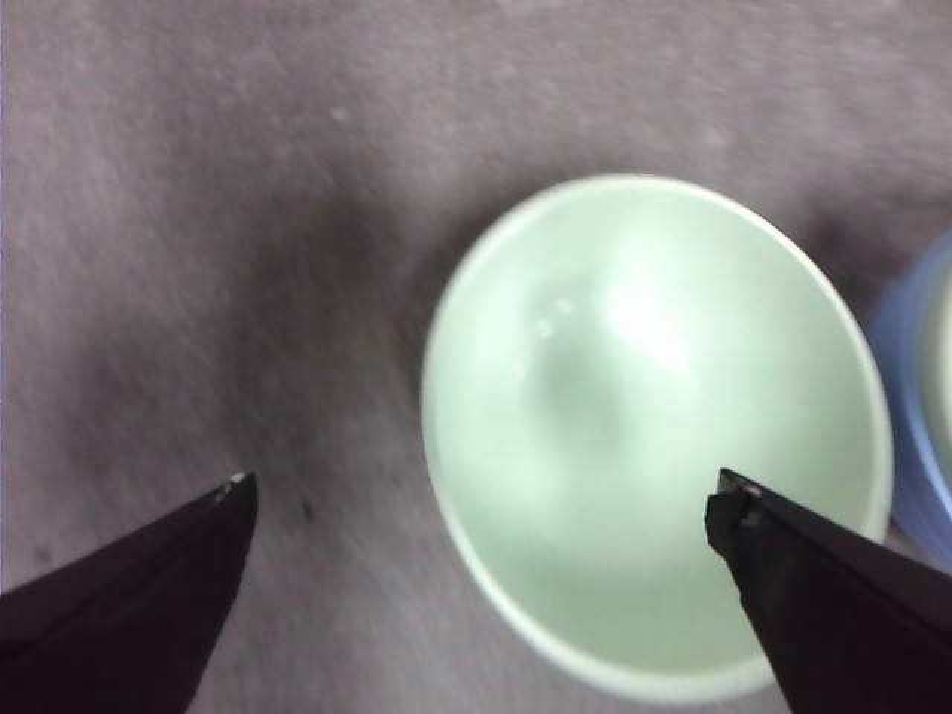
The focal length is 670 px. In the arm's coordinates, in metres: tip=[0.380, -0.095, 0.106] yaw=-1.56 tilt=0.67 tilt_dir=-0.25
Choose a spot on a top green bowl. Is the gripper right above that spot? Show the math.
Top green bowl: pixel (635, 338)
Spot straight below the gripper: (455, 507)
Offset right in the picture ~ 0.073 m
Offset up in the picture ~ 0.064 m
Picture right, in the arm's axes = (cos(yaw), sin(yaw)) = (cos(-1.56), sin(-1.56)) = (0.011, -1.000)
Picture up, in the arm's axes = (-sin(yaw), cos(yaw)) = (1.000, 0.011)
Move = offset right * picture right + offset up * picture up = 0.073 * (0.011, -1.000) + 0.064 * (1.000, 0.011) = (0.065, -0.072) m
New position = tip + move = (0.380, -0.095) + (0.065, -0.072) = (0.445, -0.167) m
Distance to move = sqrt(0.065**2 + (-0.072)**2) = 0.097 m
Lined up (within 0.02 m)? 0.097 >= 0.02, so no
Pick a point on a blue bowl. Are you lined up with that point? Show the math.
Blue bowl: pixel (897, 327)
Spot straight below the gripper: (455, 507)
Offset right in the picture ~ 0.148 m
Offset up in the picture ~ 0.060 m
Picture right, in the arm's axes = (cos(yaw), sin(yaw)) = (cos(-1.56), sin(-1.56)) = (0.011, -1.000)
Picture up, in the arm's axes = (-sin(yaw), cos(yaw)) = (1.000, 0.011)
Move = offset right * picture right + offset up * picture up = 0.148 * (0.011, -1.000) + 0.060 * (1.000, 0.011) = (0.062, -0.147) m
New position = tip + move = (0.380, -0.095) + (0.062, -0.147) = (0.442, -0.242) m
Distance to move = sqrt(0.062**2 + (-0.147)**2) = 0.160 m
Lined up (within 0.02 m)? 0.160 >= 0.02, so no
